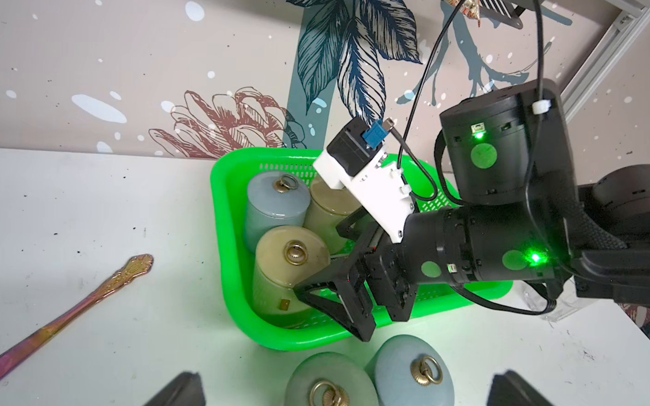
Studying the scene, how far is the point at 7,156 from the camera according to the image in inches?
17.56

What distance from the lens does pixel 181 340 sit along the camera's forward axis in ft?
1.10

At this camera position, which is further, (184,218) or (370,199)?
(184,218)

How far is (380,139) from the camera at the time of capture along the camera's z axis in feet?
0.75

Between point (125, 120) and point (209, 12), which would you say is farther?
point (125, 120)

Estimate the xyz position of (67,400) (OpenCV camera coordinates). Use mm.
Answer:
(-221, 160, 281)

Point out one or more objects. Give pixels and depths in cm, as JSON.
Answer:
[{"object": "blue-grey canister", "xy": [413, 382], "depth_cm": 26.6}]

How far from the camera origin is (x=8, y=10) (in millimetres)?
402

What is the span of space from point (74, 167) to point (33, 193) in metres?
0.06

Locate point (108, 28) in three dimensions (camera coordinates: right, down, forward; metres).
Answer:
(-0.287, -0.218, 0.438)

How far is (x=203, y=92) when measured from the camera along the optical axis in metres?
0.52

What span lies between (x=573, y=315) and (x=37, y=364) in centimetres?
73.5

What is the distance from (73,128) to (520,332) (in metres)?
0.75

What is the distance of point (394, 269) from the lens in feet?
0.79

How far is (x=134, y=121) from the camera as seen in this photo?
0.52 m

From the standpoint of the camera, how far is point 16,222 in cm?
38.4

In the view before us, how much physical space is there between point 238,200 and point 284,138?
0.23 m

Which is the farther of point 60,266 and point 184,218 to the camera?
point 184,218
